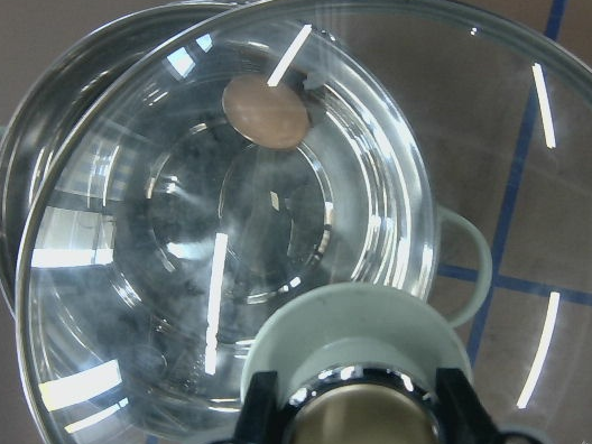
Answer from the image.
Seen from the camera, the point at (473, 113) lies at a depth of 0.389 m.
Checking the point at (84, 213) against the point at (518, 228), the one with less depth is the point at (84, 213).
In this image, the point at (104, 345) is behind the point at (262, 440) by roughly 0.114 m.
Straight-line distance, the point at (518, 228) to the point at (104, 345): 0.313 m.
